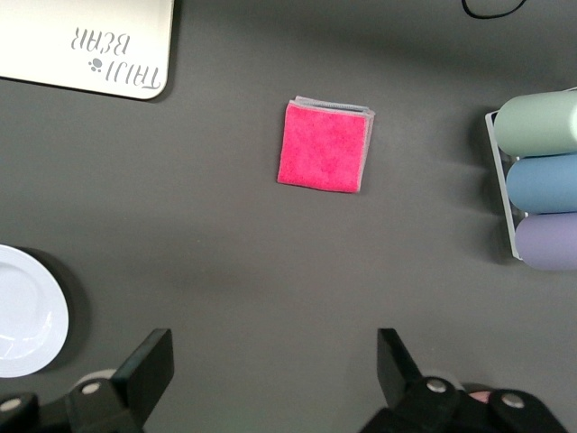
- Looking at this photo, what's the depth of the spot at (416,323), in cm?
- 54.7 cm from the camera.
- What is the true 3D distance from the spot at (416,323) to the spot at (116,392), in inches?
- Estimated: 20.3 in.
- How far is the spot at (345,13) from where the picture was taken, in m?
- 0.475 m or so.
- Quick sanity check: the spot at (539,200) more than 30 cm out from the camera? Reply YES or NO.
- YES
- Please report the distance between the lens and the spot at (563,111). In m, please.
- About 0.365 m from the camera.
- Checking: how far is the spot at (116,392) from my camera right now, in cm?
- 11.2 cm or so.
